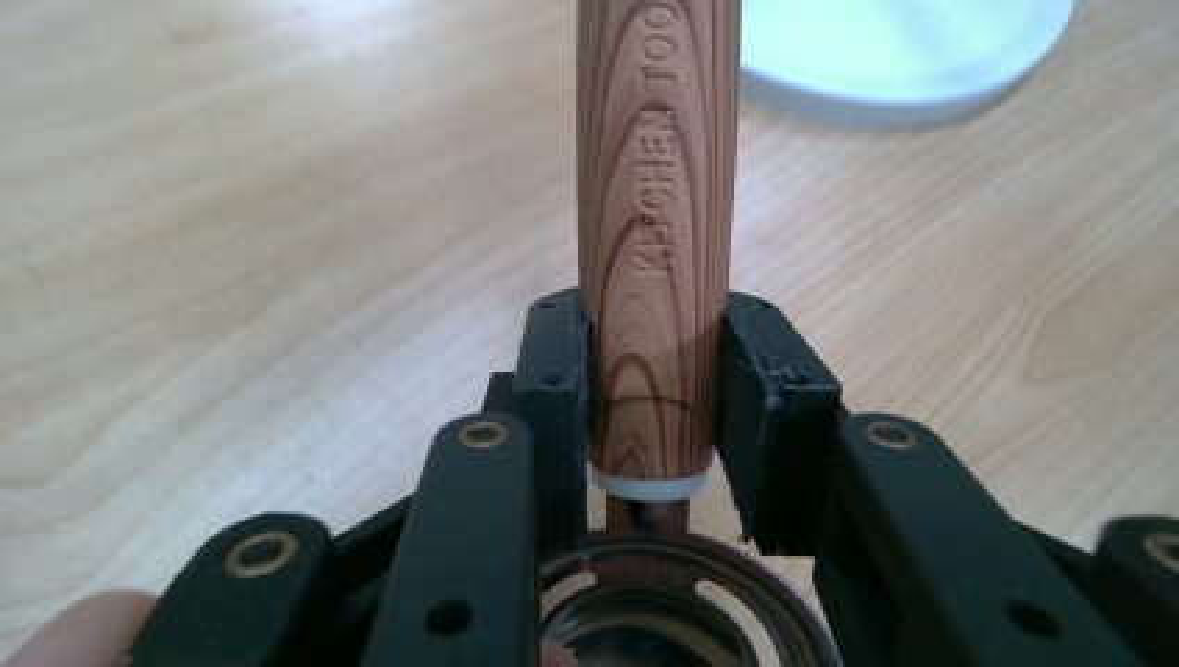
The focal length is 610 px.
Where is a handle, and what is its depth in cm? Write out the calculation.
Position in the image: (657, 45)
Edge pixels: (579, 250), (727, 250)
Size in the image = 727 - 579 = 148 px
Physical size ≈ 2.3 cm
Depth = focal length × physical size / size in the image = 610 × 2.3 / 148 = 9.5 cm
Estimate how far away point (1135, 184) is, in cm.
21.5
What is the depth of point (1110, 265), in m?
0.201
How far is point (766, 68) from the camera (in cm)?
19.3
